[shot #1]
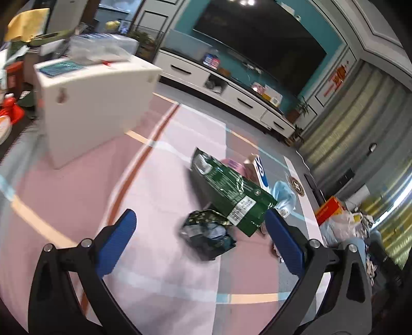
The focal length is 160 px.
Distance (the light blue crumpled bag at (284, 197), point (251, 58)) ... 194 cm
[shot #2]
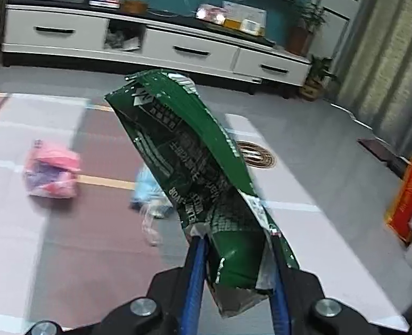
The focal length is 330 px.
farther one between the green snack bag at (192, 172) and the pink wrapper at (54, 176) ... the pink wrapper
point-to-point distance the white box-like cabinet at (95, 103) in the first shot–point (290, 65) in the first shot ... 231 cm
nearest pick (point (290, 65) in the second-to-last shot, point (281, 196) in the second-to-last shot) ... point (281, 196) in the second-to-last shot
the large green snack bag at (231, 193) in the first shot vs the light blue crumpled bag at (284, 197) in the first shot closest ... the large green snack bag
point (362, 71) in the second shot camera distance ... 249 cm
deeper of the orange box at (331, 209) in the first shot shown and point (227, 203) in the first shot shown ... the orange box at (331, 209) in the first shot shown
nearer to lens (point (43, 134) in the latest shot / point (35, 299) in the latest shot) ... point (35, 299) in the latest shot
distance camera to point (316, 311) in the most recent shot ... 7 cm
